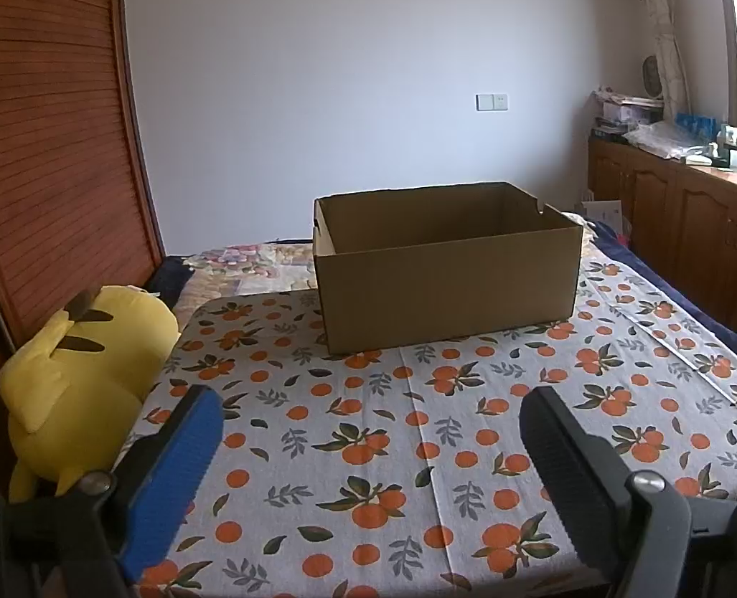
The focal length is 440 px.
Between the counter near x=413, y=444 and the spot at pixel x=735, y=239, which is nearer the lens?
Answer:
counter near x=413, y=444
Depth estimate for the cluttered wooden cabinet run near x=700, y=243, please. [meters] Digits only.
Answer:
1.411
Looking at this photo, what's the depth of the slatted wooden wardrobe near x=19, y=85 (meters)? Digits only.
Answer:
0.592
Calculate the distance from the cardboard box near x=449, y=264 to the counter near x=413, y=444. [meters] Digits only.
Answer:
0.191
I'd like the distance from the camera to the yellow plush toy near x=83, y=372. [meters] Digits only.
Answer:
0.580
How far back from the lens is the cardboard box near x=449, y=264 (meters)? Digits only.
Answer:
0.458
